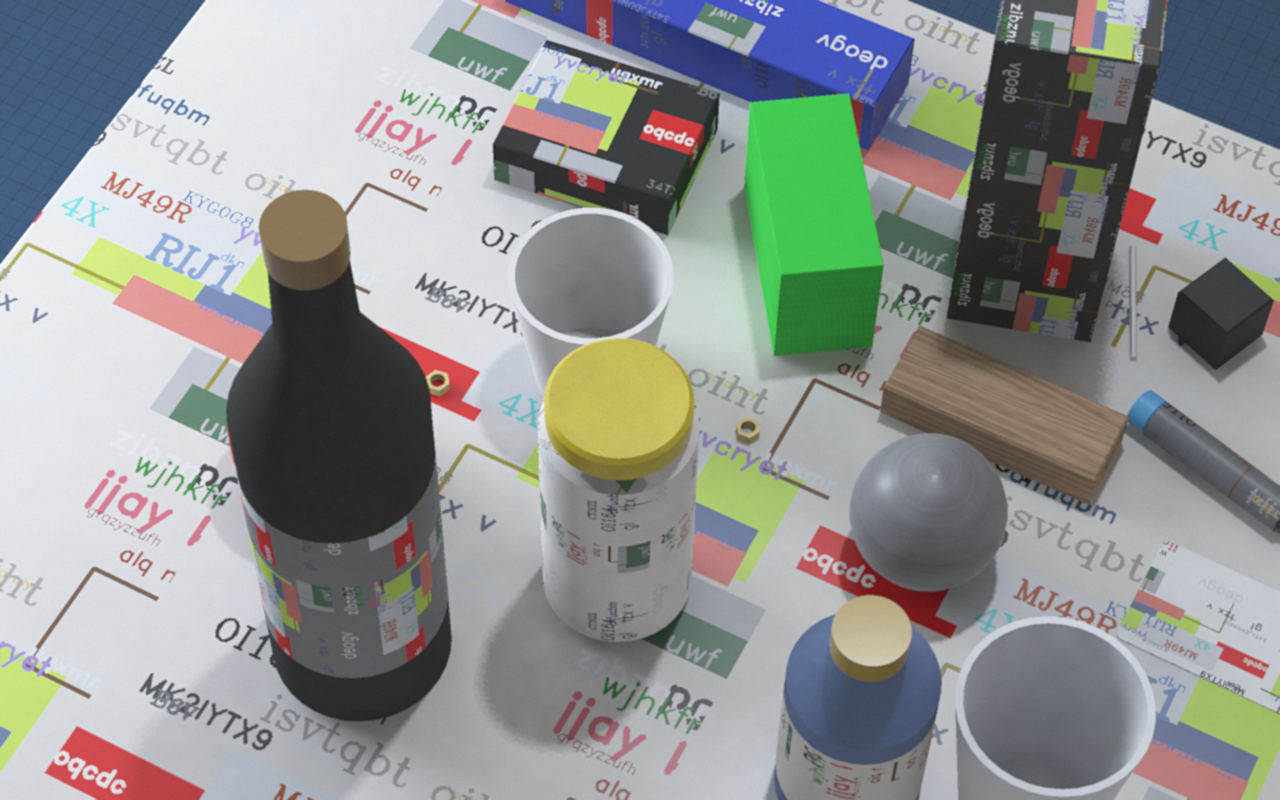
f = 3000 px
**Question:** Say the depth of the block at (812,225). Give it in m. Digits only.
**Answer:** 1.31

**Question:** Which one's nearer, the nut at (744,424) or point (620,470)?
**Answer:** point (620,470)

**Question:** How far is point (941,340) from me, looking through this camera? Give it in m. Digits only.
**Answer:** 1.33

